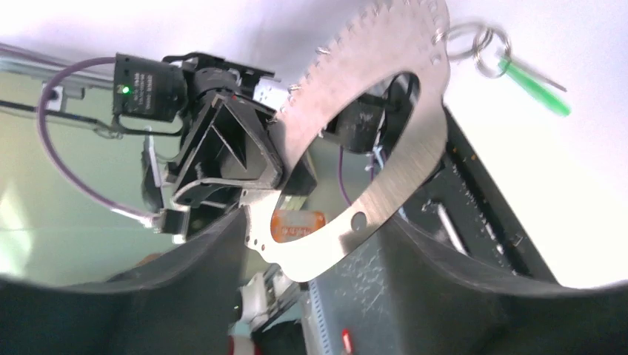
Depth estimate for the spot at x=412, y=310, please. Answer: 9.8 centimeters
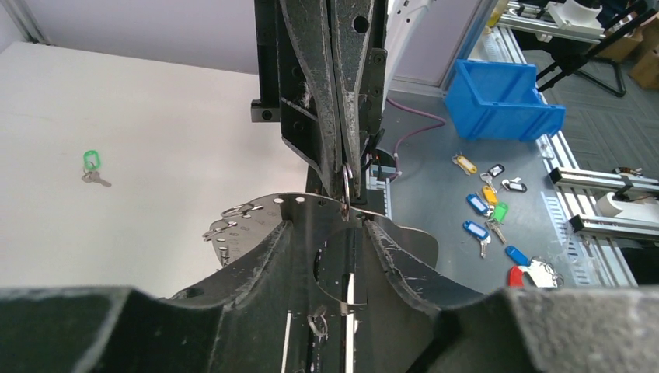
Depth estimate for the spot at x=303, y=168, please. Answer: 66.4 centimeters
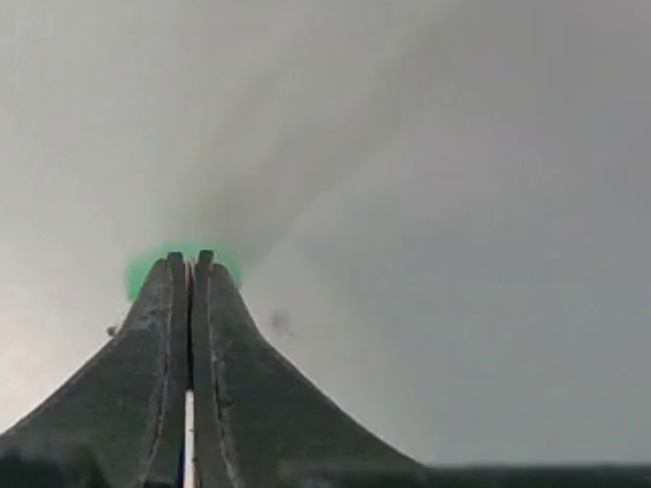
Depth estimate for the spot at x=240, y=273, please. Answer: 21.3 centimeters
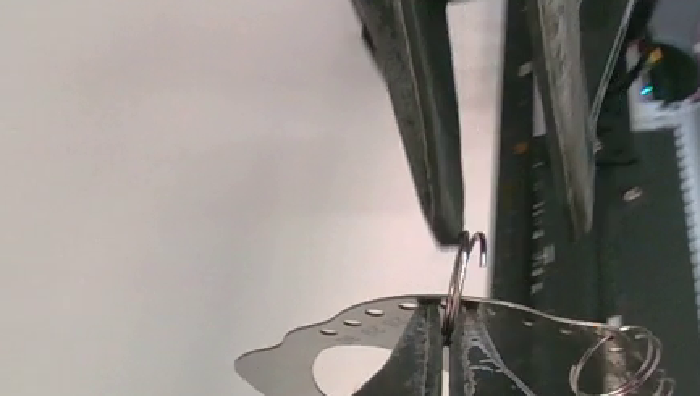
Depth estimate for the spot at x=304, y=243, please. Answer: 56.6 centimeters
